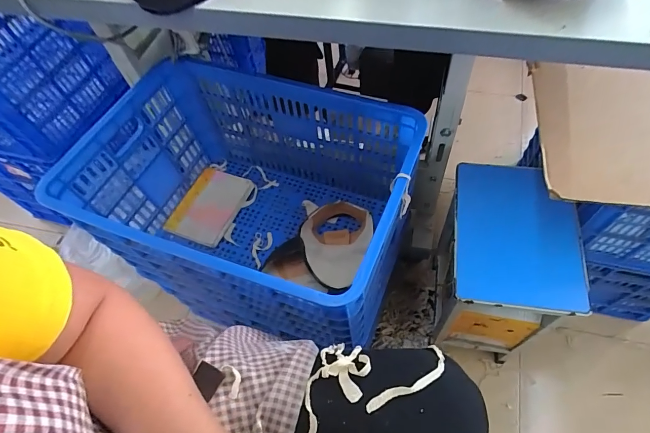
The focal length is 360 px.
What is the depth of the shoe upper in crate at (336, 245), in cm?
84.1
